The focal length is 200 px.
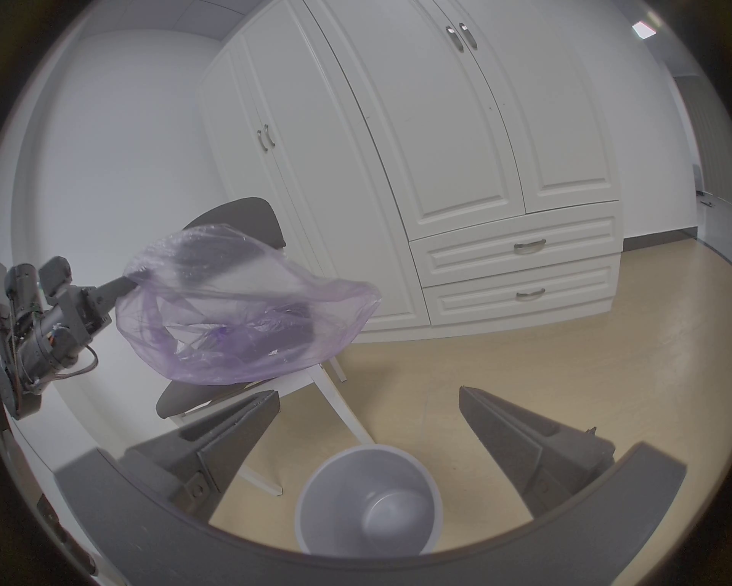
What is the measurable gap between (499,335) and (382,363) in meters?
0.498

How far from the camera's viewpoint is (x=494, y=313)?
2.223 feet

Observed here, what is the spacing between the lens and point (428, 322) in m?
0.804

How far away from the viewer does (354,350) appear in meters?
0.977

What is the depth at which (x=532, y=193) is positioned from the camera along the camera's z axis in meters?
0.449

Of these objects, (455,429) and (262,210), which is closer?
(455,429)

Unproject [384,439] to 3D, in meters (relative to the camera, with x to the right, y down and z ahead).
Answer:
(0.055, 0.435, 0.508)

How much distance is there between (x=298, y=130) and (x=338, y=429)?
3.540 feet

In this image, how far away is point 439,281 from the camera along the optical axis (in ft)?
2.284

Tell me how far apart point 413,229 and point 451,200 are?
15.8 cm

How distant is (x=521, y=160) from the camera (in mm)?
418

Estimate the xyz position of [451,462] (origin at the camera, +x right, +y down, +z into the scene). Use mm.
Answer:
(215, 423, 379)

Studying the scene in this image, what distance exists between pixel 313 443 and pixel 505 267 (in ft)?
2.865

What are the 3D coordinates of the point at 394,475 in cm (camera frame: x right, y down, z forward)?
(5.1, 33.8, 28.7)

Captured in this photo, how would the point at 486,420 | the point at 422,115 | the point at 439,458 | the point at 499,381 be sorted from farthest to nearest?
the point at 499,381 > the point at 422,115 > the point at 439,458 > the point at 486,420

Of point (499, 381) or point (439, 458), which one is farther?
point (499, 381)

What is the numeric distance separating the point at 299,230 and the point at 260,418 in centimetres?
83.5

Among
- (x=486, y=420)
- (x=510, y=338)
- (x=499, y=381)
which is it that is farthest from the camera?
(x=510, y=338)

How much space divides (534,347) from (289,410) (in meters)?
0.985

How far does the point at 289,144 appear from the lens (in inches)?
24.56

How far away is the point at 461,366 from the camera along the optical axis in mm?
652

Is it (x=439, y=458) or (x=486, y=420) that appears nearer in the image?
(x=486, y=420)

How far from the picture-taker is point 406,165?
0.550 metres
